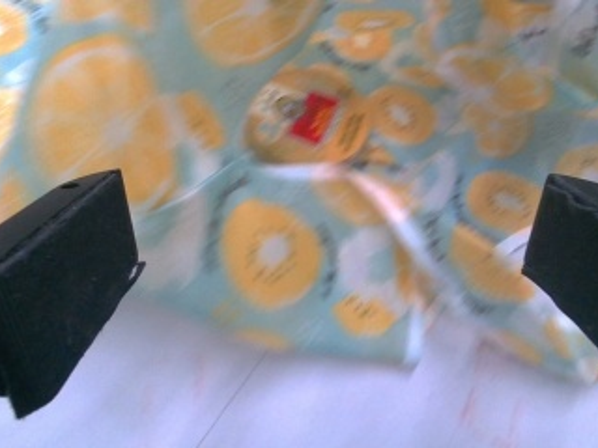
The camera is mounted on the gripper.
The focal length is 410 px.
<question>Order the spot at (x=395, y=252) and the red label at (x=314, y=116) by distance to the camera: which is closest? Reply in plain English.</question>
<answer>Between the spot at (x=395, y=252) and the red label at (x=314, y=116), the one more in the foreground is the spot at (x=395, y=252).</answer>
<question>Of the spot at (x=225, y=187) and the spot at (x=28, y=344), is the latter farther from the camera? Write 1 for yes and 0 for no.</question>
<answer>0</answer>
<question>Give me the range from the camera to the spot at (x=361, y=406). Use millimetres. Reply in plain English.</question>
<answer>The spot at (x=361, y=406) sits 188 mm from the camera.</answer>
<question>I'm trying to figure out if the spot at (x=99, y=430) or the spot at (x=479, y=94) is closer to the camera. Which? Reply in plain English.</question>
<answer>In the depth comparison of the spot at (x=99, y=430) and the spot at (x=479, y=94), the closer one is the spot at (x=99, y=430).</answer>
<question>So how far away from us is the spot at (x=318, y=96) in this picture? Use millimetres. Reply in plain English.</question>
<answer>The spot at (x=318, y=96) sits 236 mm from the camera.</answer>
<question>Checking: how far is the spot at (x=225, y=187) from the red label at (x=314, y=116)? Use millimetres. Reply in plain English.</question>
<answer>A straight line from the spot at (x=225, y=187) to the red label at (x=314, y=116) would be 79 mm long.</answer>
<question>Distance between the spot at (x=361, y=406) and the spot at (x=28, y=344) please
Use millimetres. Reply in plain English.</question>
<answer>The real-world distance between the spot at (x=361, y=406) and the spot at (x=28, y=344) is approximately 160 mm.</answer>
